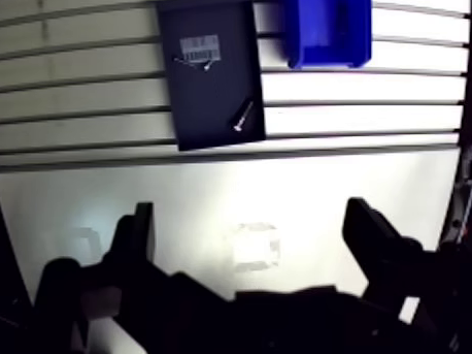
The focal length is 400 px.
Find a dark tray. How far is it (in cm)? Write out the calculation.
Position in the image: (206, 22)
Endpoints: (167, 76), (258, 64)
Apparent size = √((258 − 167)² + (76 − 64)²) = 92 px
Real size ≈ 12.7 cm
Depth = focal length × real size ÷ apparent size = 400 × 12.7 ÷ 92 = 55.2 cm
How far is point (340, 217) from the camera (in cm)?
61.7
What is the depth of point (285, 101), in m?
0.56
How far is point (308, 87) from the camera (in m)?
0.55
